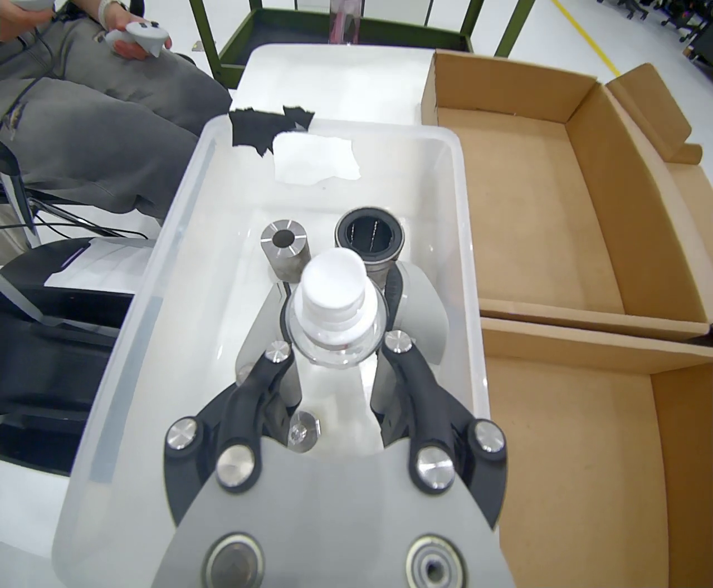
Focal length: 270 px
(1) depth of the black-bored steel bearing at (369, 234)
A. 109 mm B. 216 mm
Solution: B
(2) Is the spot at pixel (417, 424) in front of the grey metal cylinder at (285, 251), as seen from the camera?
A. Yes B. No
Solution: A
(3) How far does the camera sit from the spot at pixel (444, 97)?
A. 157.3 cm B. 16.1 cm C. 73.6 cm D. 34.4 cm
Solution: D
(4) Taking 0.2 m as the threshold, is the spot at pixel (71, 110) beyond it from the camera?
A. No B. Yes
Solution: B
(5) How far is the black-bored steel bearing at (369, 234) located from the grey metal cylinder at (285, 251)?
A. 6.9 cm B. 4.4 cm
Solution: A
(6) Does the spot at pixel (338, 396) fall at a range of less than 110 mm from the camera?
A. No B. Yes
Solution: A
